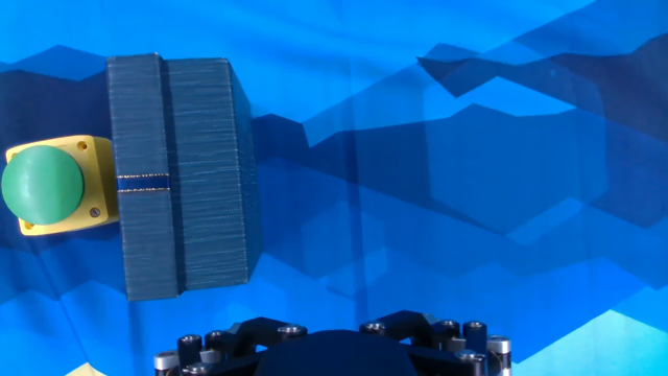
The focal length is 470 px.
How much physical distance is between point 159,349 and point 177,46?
0.926 ft

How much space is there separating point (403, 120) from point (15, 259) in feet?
1.261

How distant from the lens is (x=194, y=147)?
29.8cm

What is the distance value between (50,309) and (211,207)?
25.4 cm

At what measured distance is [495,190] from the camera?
0.448m

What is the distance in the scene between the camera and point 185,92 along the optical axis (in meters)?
0.297

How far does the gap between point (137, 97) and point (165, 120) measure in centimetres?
2.1

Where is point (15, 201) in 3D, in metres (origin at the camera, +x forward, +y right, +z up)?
(0.349, -0.239, -0.005)

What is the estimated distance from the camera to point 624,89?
447mm

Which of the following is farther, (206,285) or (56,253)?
(56,253)

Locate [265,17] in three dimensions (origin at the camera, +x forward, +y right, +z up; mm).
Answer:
(440, -67, 165)

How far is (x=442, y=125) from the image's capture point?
446mm

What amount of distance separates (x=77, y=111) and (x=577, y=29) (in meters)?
0.473

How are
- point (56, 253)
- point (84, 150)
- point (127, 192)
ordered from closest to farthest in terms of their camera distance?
point (127, 192), point (84, 150), point (56, 253)

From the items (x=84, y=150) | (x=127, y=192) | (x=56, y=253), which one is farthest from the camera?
(x=56, y=253)

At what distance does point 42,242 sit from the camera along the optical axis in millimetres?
437

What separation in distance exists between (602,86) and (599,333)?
235 mm

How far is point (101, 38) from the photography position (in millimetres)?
438

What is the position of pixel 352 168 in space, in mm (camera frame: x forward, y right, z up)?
(445, 13, 25)

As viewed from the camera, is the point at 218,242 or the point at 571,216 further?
the point at 571,216

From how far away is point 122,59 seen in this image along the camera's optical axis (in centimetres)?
29.1

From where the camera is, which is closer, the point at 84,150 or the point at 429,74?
the point at 84,150

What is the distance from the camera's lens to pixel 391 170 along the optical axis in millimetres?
446
